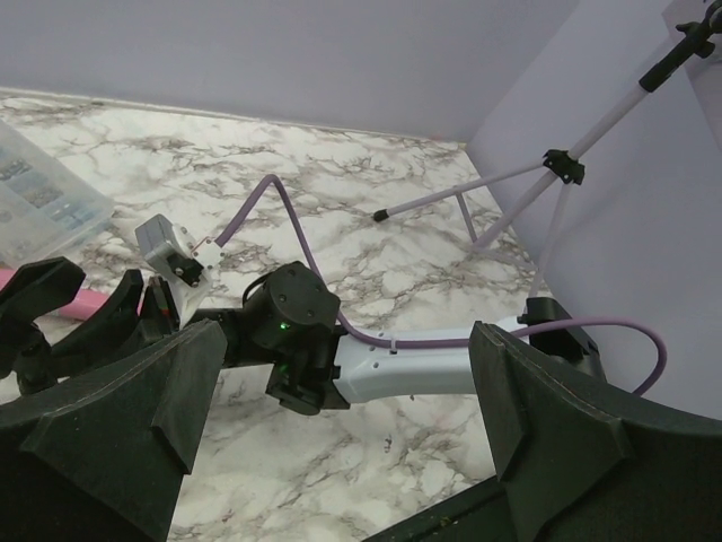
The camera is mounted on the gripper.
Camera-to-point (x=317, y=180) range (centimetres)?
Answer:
81.6 cm
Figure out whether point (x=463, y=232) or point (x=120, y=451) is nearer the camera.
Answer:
point (x=120, y=451)
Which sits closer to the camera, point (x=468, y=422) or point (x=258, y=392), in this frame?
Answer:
point (x=258, y=392)
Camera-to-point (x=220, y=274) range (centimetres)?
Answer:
61.9 cm
